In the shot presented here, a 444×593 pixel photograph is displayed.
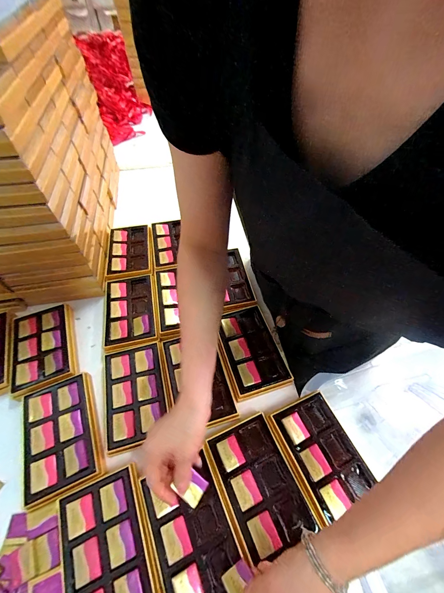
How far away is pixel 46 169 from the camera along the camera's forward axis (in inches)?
16.20

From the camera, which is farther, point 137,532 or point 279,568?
point 137,532

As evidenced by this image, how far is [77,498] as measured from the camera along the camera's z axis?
36.0cm

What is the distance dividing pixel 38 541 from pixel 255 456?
0.31 m

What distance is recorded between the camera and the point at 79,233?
0.49 metres

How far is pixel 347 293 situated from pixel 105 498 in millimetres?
419

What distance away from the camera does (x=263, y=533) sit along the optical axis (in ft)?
1.11

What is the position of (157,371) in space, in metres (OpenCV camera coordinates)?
(-0.115, 0.134, 0.463)

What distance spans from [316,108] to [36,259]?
0.53 m

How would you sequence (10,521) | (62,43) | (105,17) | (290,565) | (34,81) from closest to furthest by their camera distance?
(290,565) < (10,521) < (34,81) < (62,43) < (105,17)

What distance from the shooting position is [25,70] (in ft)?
1.30

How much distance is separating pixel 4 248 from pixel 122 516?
465mm

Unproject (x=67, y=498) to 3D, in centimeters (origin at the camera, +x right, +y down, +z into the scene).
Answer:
(-21.6, 28.2, 36.2)

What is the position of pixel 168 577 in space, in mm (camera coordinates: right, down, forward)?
(-65, 342, 315)

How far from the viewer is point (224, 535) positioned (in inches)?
13.44

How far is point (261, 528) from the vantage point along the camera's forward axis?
13.42 inches

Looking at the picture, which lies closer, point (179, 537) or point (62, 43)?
point (179, 537)

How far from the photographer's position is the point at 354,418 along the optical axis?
829 millimetres

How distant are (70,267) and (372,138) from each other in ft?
1.77

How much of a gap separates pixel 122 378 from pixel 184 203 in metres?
0.32

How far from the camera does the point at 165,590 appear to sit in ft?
1.01

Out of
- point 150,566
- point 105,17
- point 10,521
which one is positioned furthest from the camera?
point 105,17

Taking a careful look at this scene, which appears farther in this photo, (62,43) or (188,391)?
(62,43)
